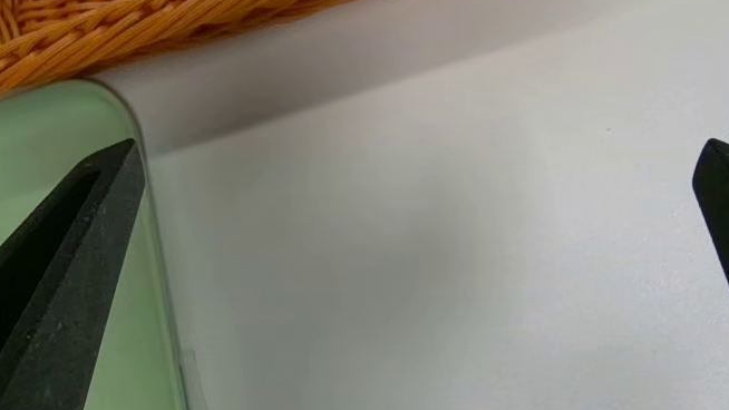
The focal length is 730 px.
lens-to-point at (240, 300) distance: 11.7 inches
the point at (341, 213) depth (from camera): 11.7 inches
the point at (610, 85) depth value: 11.3 inches
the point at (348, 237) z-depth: 11.6 inches
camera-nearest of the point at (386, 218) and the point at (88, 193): the point at (88, 193)
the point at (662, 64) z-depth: 11.2 inches
